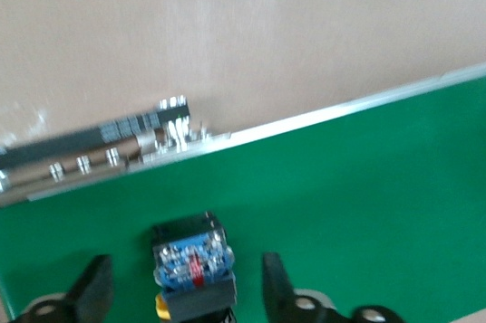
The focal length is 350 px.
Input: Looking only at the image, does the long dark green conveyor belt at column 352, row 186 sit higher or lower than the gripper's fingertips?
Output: Higher
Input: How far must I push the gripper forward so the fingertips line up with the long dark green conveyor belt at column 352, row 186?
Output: About 3.4 centimeters
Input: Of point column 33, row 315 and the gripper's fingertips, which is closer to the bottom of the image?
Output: Point column 33, row 315
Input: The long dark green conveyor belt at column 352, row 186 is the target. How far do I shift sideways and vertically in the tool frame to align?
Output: Right: 9.0 centimeters, up: 3.1 centimeters
